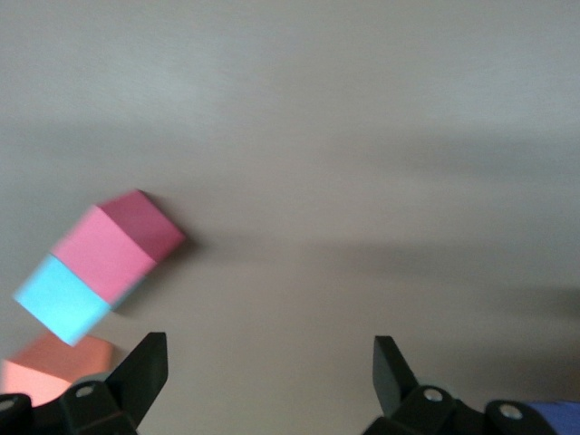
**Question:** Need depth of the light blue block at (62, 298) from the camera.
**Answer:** Around 28.7 cm.

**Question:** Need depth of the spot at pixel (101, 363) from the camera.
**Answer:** About 35.2 cm from the camera.

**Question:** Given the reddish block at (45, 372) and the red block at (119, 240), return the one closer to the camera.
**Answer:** The nearer one is the red block.

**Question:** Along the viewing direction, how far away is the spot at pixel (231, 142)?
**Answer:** Its depth is about 29.4 cm.

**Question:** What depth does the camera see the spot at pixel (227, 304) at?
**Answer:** Roughly 33.8 cm.

